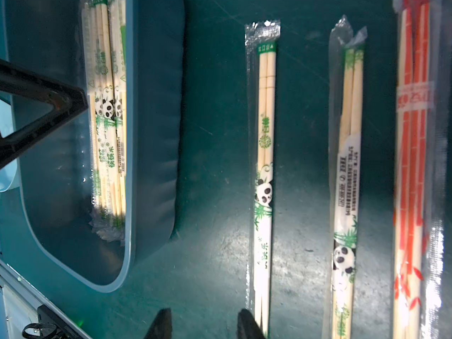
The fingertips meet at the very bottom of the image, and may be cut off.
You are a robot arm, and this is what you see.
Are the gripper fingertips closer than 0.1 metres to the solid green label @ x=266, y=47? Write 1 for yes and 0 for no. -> 0
